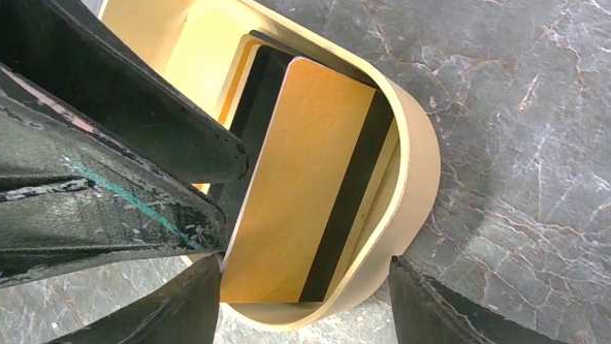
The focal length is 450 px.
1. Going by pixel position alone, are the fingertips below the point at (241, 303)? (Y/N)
N.
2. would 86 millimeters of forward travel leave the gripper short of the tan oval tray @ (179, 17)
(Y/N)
Y
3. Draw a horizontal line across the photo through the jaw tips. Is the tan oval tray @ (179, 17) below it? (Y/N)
N.
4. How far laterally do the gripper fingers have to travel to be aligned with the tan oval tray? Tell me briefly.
Close to 70 millimeters left.
